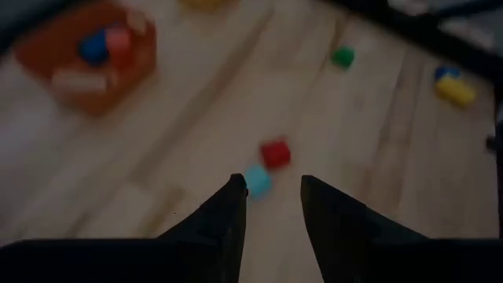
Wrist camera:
### Please work out how wide the green round block at pixel <343, 55> is.
about 38 millimeters

### Hey, how wide's the red block at pixel <275, 150>?
about 37 millimeters

### The red block at pixel <275, 150> or the green round block at pixel <343, 55>: which one is farther away from the camera?
the green round block

